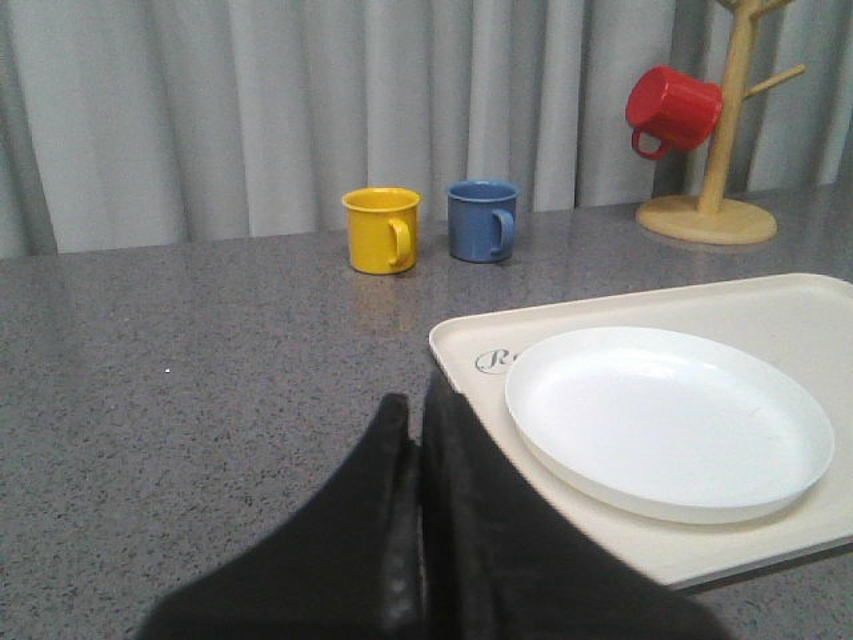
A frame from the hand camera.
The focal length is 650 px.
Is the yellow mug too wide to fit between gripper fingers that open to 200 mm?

no

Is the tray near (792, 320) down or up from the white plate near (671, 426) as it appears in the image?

up

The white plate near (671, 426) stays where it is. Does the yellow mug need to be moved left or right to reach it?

right

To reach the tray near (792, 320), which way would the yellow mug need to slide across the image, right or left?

right

